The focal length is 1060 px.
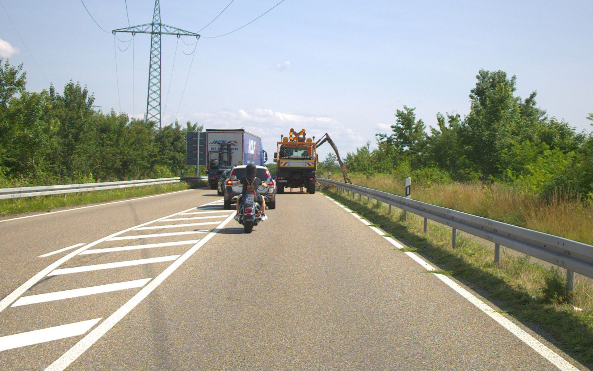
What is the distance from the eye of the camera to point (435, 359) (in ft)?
27.3

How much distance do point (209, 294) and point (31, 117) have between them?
42.6 meters

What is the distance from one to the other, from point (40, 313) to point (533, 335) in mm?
4921

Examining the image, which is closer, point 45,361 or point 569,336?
point 45,361

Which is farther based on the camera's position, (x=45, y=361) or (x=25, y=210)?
(x=25, y=210)

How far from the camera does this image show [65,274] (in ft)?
47.9

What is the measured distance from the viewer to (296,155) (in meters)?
60.5

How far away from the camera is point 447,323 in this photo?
1026 centimetres

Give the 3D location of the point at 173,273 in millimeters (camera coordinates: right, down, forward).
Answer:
(-1684, 1273, 14739)

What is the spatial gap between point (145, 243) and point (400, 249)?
15.8 ft

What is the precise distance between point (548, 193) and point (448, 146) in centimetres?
4341

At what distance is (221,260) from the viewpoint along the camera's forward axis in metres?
17.0

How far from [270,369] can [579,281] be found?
15.0 ft

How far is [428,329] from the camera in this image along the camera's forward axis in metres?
9.88

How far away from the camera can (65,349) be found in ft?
28.5

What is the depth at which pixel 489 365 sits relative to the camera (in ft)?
26.7

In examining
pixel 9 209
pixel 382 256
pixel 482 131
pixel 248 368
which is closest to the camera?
pixel 248 368

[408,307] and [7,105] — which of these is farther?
[7,105]

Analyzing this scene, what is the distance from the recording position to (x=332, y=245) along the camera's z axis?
2007 cm

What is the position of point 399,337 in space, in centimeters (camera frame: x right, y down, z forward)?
(94, 138, 943)

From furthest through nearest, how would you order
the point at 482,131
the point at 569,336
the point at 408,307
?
the point at 482,131
the point at 408,307
the point at 569,336

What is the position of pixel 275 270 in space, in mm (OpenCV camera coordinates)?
(-274, 1277, 15273)

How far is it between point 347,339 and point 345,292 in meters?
3.37
